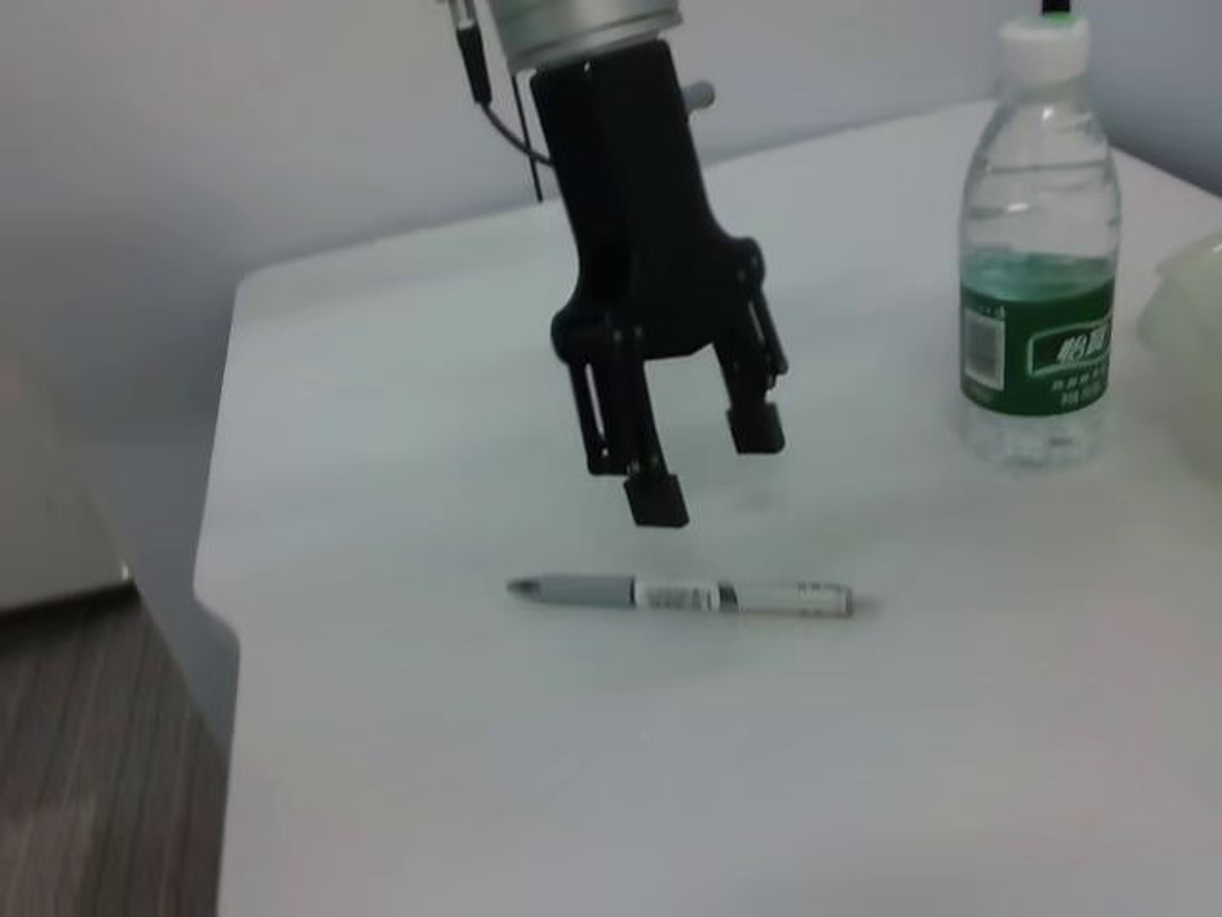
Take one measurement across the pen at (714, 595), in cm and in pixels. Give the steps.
Real size ≈ 13.9 cm
Opposite edges: (508, 587), (854, 601)
Size in the image = sqrt((854 - 508)^2 + (601 - 587)^2) = 346 px
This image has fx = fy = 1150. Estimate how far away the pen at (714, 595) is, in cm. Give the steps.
Depth = focal length * real size / size in the image = 1150 * 13.9 / 346 = 46.2 cm
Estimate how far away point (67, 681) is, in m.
1.709
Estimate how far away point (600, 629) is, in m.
0.450
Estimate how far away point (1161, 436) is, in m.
0.500
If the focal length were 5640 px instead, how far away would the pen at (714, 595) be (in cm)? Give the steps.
Depth = focal length * real size / size in the image = 5640 * 13.9 / 346 = 226.6 cm
